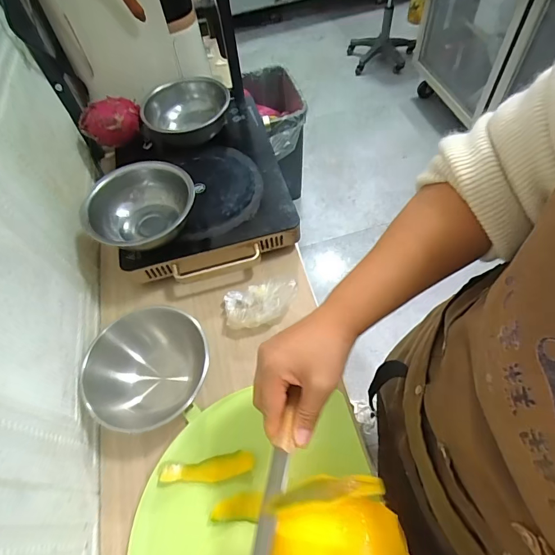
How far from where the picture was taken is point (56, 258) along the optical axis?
0.528 meters

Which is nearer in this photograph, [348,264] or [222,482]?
[222,482]

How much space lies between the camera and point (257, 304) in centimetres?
54.7

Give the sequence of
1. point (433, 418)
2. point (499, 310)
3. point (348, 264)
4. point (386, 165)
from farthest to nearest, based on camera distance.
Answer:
point (386, 165)
point (348, 264)
point (433, 418)
point (499, 310)

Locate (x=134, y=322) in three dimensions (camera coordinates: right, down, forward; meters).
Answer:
(-0.184, 0.058, 0.487)

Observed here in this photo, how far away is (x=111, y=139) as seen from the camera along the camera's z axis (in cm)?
70.1

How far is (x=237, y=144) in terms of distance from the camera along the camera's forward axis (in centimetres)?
70.5

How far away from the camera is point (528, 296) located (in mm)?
199

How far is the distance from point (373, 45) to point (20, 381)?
8.562 ft

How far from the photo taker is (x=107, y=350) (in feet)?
1.537

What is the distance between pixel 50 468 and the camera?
385mm

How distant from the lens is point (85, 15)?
25.80 inches

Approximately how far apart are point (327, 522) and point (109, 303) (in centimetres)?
48.3

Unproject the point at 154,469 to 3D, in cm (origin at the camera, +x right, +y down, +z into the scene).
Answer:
(-15.1, 23.6, 46.6)

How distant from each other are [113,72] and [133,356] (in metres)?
0.570

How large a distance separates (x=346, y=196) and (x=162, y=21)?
120.4 centimetres

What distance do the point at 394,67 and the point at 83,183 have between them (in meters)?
2.181

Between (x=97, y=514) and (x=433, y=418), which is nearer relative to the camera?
(x=433, y=418)

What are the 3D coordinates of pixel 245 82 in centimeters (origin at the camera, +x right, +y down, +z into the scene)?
(-14.1, -86.6, 167.6)

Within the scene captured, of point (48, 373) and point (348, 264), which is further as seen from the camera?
point (348, 264)

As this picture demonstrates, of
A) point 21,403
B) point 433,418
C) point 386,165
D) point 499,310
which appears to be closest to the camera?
point 499,310

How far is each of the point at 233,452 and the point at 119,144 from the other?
1.927ft

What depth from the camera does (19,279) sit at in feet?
1.435
